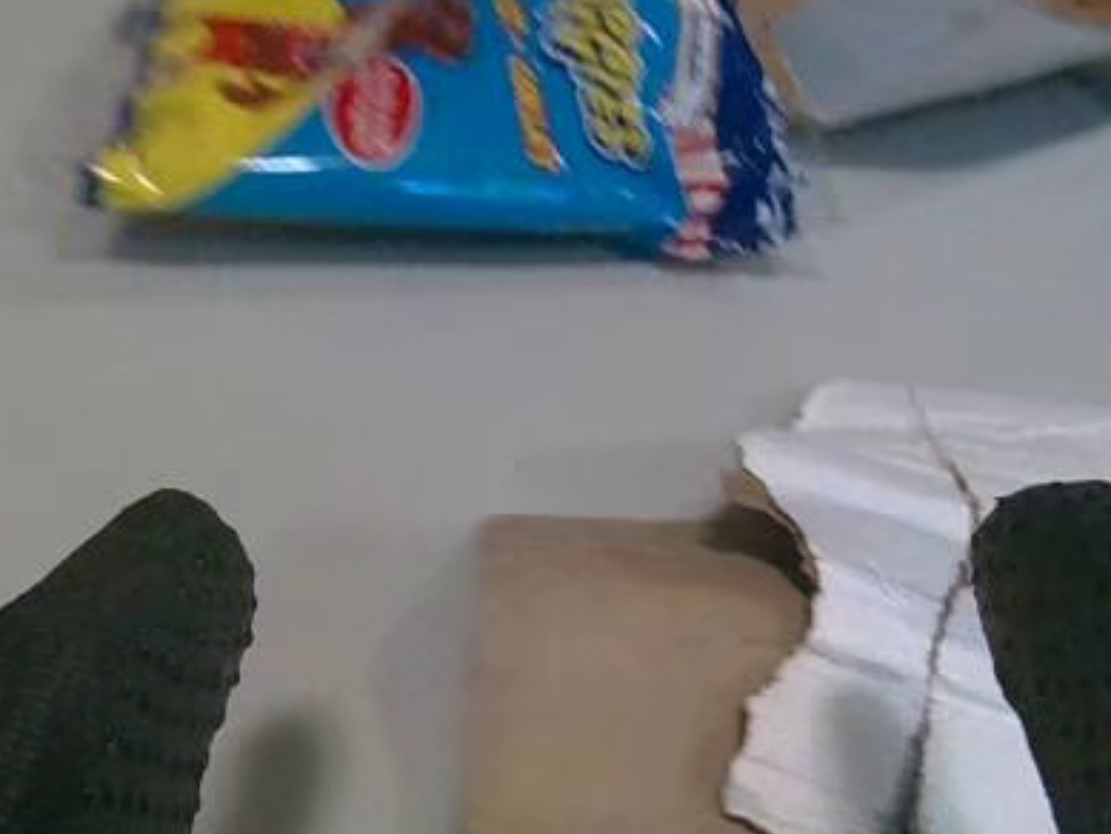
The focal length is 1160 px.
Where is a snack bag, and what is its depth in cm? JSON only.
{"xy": [509, 75], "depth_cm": 23.8}
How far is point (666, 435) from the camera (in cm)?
20.5
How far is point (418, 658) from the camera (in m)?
0.168
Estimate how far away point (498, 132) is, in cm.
23.1
